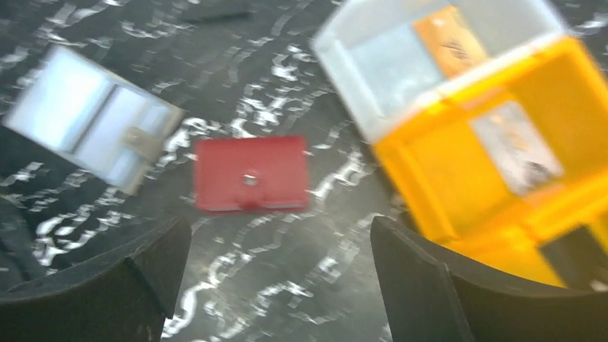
Okay so which is closer to the fingers, the red wallet or the orange-brown card? The red wallet sits closer.
How far to the side of the end effector does the white bin at (x=379, y=65) lie in centimetres? A rough figure will do. My estimate is 11 cm right.
Along the gripper's forward direction, how far do the fingertips have left to the white bin at (x=379, y=65) in centimetres? A rough figure will do. 25 cm.
